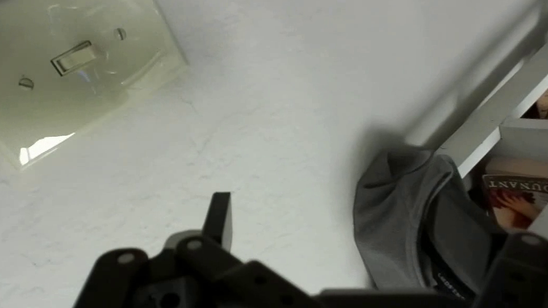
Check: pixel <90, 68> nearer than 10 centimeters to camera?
No
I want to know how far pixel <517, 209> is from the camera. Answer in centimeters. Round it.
48 centimeters from the camera.
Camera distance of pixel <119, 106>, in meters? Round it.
It's about 0.25 meters away.
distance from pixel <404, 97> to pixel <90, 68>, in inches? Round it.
Close to 13 inches.
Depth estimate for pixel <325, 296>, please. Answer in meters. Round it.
Maybe 0.10 meters.
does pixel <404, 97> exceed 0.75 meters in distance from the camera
No
